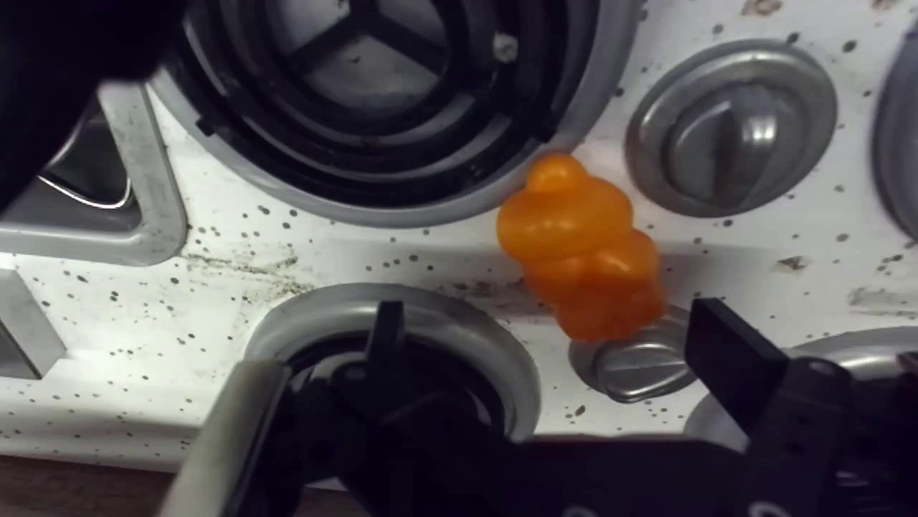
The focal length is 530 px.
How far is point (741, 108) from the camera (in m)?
0.133
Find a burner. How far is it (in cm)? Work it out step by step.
Pixel: (381, 106)
Endpoints: (173, 113), (599, 113)
Size in the image = 599 - 173 = 426 px
Real size ~ 12.3 cm
Distance = focal length * real size / size in the image = 530 * 12.3 / 426 = 15.3 cm
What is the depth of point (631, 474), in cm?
8.3
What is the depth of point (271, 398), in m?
0.101
